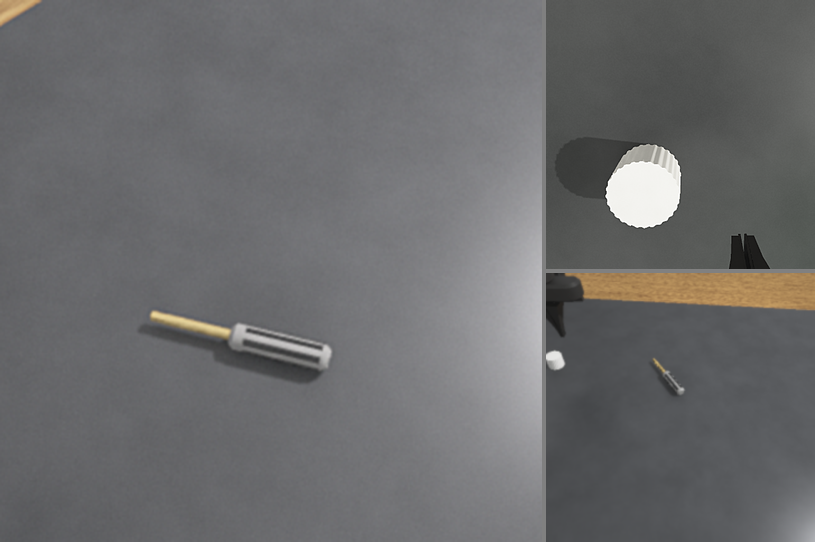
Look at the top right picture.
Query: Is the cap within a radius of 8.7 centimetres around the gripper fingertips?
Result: Yes.
